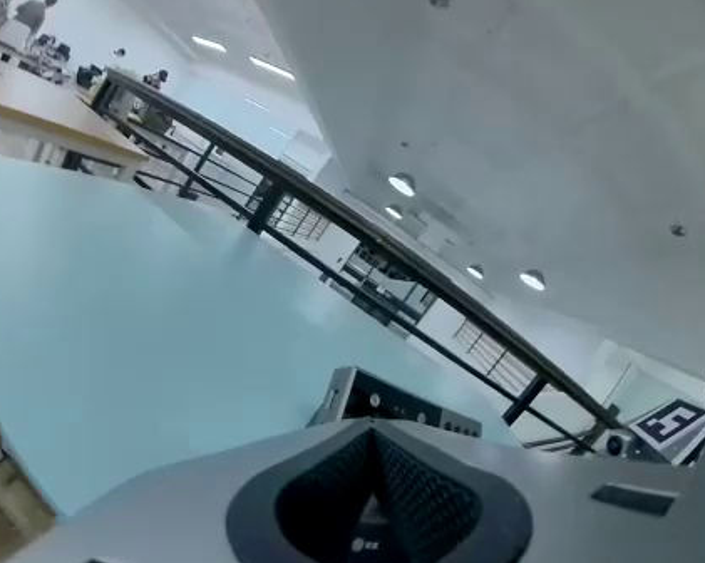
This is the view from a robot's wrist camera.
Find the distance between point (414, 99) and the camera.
3.17 metres
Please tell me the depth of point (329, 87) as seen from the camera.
3.03 metres
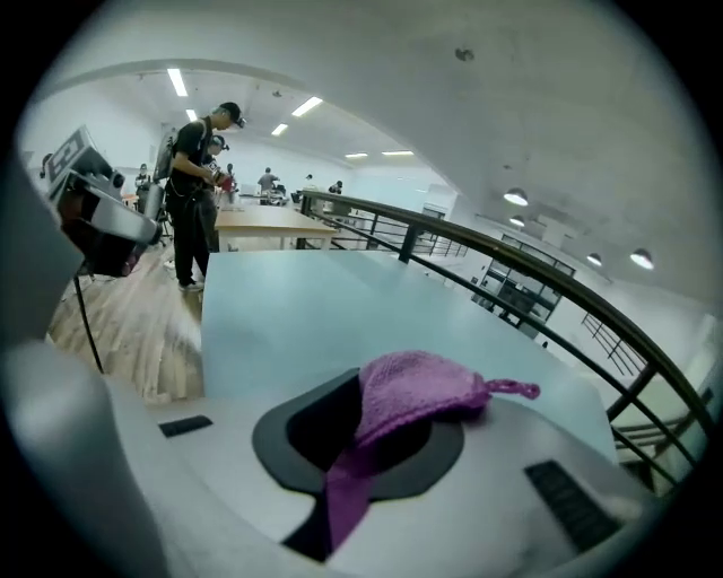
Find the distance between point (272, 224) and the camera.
1.02 metres
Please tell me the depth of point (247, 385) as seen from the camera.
0.17 metres
